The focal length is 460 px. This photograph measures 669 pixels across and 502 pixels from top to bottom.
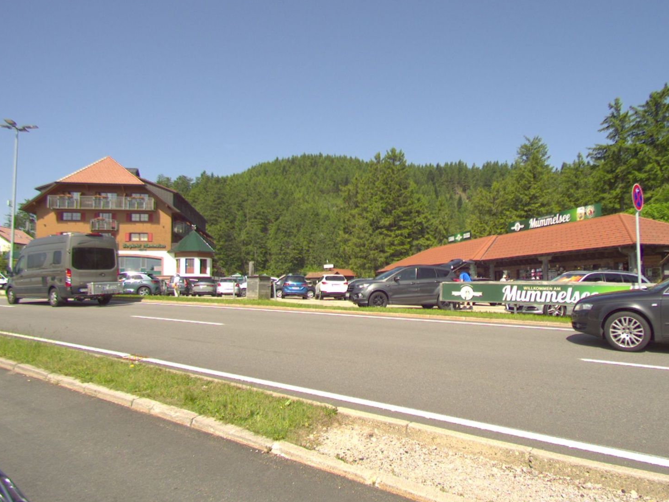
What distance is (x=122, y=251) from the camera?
1816 cm

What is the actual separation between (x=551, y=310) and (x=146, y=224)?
6744 centimetres

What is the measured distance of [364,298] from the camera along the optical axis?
1617 centimetres

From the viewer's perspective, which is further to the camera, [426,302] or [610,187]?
[610,187]

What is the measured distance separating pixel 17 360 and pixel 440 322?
8507 mm

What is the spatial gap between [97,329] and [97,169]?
67205 millimetres

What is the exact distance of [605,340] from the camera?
7903mm

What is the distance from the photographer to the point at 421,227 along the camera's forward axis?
227 ft

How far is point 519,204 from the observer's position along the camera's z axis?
66381mm

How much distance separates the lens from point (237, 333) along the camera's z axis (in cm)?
971

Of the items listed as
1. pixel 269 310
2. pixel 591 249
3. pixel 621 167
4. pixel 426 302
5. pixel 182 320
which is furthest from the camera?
pixel 621 167

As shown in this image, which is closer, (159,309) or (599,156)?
(159,309)

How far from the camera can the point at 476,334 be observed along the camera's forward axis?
8917 mm

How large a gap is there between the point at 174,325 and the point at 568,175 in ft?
252

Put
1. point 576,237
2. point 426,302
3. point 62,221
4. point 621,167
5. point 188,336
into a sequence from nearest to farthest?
1. point 188,336
2. point 426,302
3. point 576,237
4. point 621,167
5. point 62,221

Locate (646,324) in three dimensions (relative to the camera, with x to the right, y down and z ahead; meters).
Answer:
(4.87, 1.11, 6.86)

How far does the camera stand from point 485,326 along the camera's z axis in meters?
10.4

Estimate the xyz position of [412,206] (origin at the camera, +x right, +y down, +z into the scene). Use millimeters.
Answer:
(11319, -6217, 65383)

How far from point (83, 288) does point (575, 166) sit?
78237 millimetres

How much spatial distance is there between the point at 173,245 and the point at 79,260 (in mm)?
55624

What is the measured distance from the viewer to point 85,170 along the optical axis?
227ft

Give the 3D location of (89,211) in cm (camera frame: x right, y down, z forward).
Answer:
(-3560, -555, 6954)

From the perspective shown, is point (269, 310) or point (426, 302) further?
point (426, 302)
